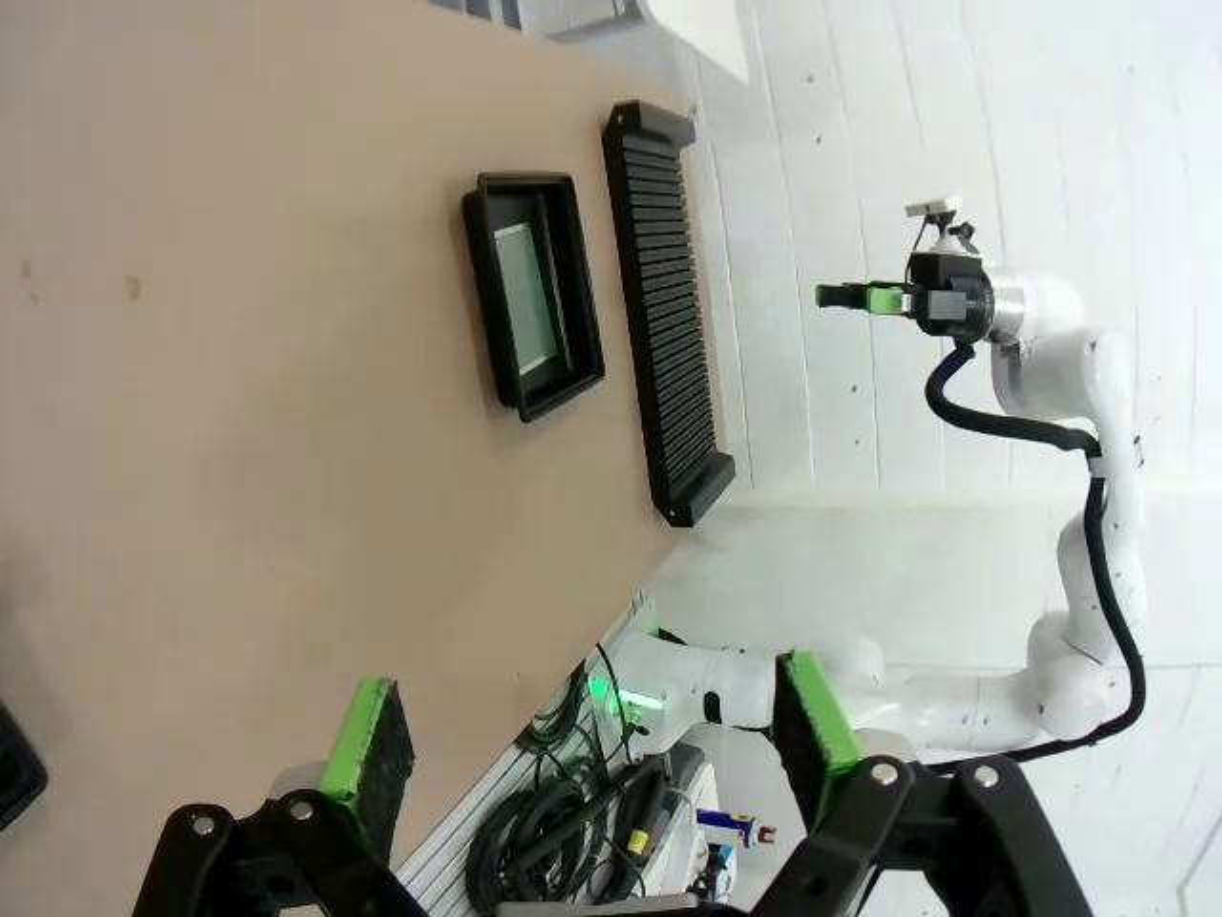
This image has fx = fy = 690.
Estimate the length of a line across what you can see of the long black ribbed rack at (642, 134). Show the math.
Actual size ≈ 47.5 cm
Opposite edges: (644, 104), (694, 523)
Size in the image = √((694 − 644)² + (523 − 104)²) = 422 px
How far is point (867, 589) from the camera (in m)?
1.885
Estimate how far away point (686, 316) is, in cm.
83.6
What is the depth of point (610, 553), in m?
0.697
